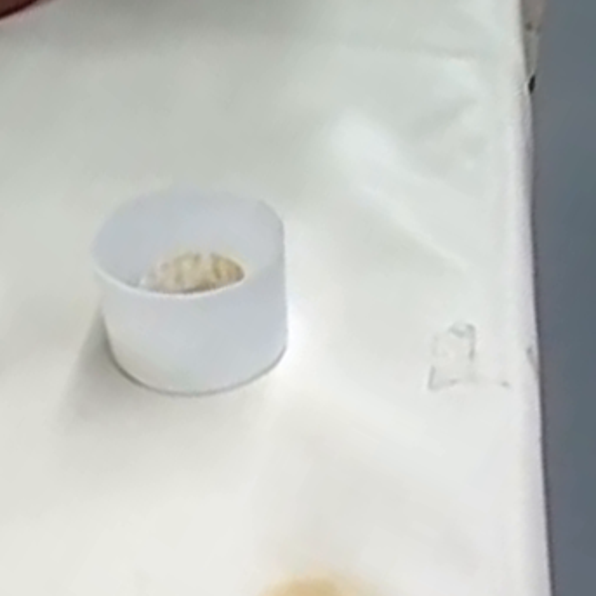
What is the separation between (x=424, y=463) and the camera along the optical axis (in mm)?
383

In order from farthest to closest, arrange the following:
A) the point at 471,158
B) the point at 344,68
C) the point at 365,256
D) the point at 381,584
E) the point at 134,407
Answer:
the point at 344,68 > the point at 471,158 > the point at 365,256 > the point at 134,407 > the point at 381,584

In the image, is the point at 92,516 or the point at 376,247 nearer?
the point at 92,516

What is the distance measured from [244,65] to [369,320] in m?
0.186

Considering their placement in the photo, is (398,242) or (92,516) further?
(398,242)

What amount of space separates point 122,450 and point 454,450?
9.9 cm

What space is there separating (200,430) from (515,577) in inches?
4.07

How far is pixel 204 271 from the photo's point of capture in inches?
16.90

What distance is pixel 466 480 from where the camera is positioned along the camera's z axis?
1.239ft

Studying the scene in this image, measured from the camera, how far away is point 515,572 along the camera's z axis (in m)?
0.347

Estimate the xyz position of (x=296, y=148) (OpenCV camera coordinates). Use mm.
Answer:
(-1, -59, 513)

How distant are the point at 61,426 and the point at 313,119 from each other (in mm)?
198

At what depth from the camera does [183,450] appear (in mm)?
386

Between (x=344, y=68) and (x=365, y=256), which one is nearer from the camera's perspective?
(x=365, y=256)

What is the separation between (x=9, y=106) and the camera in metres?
0.542

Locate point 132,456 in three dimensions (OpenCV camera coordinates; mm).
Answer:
(-49, 47, 384)

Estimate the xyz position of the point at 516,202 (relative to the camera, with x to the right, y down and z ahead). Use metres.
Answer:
(0.081, -0.035, 0.486)

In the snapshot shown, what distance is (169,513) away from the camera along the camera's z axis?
14.41 inches

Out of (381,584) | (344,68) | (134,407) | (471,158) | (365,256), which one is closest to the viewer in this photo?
(381,584)

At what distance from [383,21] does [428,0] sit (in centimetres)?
3.6

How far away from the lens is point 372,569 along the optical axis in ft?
1.154

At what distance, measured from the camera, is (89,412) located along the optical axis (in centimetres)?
39.7
